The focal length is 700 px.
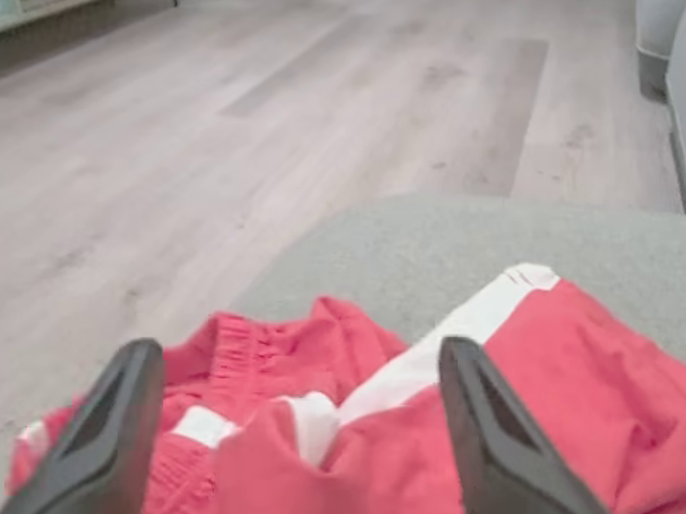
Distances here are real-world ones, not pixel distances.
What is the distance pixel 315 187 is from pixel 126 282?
0.438 metres

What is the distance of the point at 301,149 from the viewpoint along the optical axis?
151.7cm

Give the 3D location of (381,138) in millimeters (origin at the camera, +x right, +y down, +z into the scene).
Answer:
(83, -263, 1570)

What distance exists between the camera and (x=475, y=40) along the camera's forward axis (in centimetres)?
228.5

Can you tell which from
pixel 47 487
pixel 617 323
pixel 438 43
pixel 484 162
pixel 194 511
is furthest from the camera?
pixel 438 43

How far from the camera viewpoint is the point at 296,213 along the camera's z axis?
1250 millimetres

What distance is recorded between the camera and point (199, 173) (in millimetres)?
1415

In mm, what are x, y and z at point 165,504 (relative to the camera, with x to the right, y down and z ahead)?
(-49, 68, 183)

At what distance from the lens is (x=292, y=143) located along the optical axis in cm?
154.8

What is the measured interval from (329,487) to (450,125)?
1.538 m

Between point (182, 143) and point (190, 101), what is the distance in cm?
29.3

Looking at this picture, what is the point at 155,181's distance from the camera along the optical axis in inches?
54.38

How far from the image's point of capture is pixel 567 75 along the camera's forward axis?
1.936 metres

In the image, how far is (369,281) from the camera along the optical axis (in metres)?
0.366

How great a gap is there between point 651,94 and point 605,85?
4.62 inches

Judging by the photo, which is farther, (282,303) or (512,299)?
(282,303)

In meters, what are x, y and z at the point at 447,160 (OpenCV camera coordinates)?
(0.210, -0.195, 1.451)

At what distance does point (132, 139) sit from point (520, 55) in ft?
3.885

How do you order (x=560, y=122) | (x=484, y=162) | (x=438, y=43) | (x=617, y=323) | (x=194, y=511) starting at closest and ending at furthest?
(x=194, y=511), (x=617, y=323), (x=484, y=162), (x=560, y=122), (x=438, y=43)

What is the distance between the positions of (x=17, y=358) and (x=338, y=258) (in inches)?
26.60

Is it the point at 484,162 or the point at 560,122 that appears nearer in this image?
the point at 484,162

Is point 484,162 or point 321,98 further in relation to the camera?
point 321,98

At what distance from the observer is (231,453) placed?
0.165 metres
